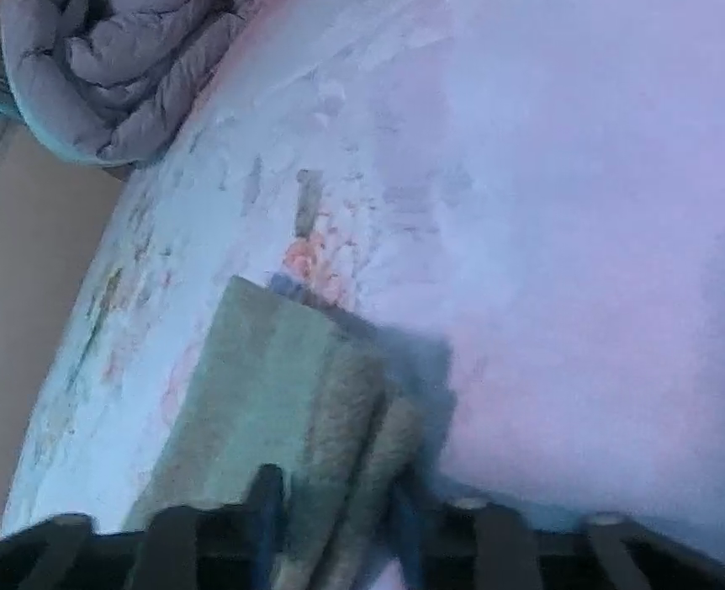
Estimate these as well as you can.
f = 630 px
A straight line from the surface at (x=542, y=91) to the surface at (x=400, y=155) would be 0.067 meters long.
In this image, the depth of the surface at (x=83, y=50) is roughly 0.733 meters.
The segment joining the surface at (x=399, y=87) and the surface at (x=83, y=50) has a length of 0.662 meters.
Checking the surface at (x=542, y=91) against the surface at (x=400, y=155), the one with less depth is the surface at (x=542, y=91).
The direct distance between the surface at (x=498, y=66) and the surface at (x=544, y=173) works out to 0.058 meters.
